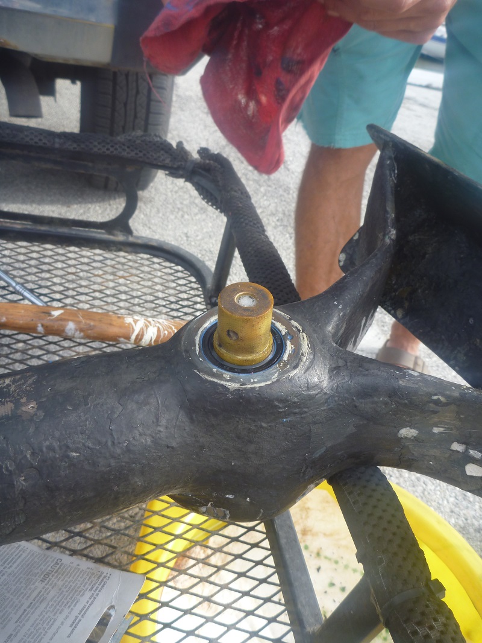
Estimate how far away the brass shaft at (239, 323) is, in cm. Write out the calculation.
Opposite edges: (243, 282), (243, 366)
Physical size ≈ 4.5 cm
Apparent size = 366 - 282 = 84 px
Focal length ≈ 520 px
Distance = focal length · physical size / apparent size = 520 · 4.5 / 84 = 27.9 cm
